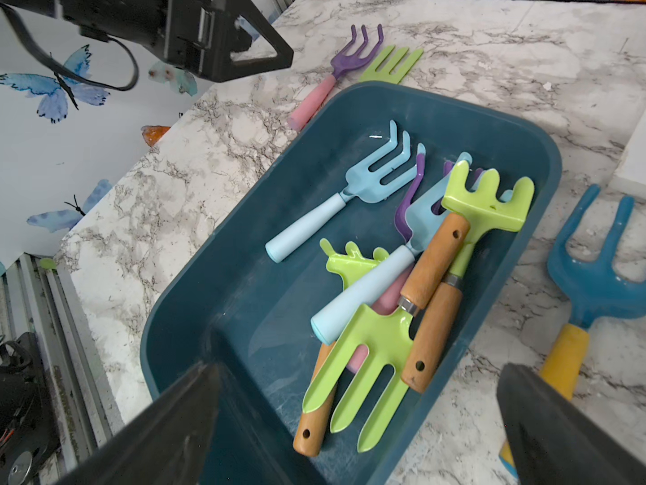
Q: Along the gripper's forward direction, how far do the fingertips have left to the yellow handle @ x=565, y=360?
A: 8.2 cm
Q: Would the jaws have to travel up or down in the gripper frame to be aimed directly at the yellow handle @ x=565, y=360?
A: Down
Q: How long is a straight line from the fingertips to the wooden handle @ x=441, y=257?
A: 16.8 cm
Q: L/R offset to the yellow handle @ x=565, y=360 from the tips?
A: Right: 14.7 cm
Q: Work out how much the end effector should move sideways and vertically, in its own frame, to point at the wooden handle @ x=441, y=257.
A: Right: 7.2 cm, down: 5.2 cm
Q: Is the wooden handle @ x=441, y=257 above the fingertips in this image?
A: Yes
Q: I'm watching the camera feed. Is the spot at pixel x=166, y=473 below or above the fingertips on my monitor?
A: Below
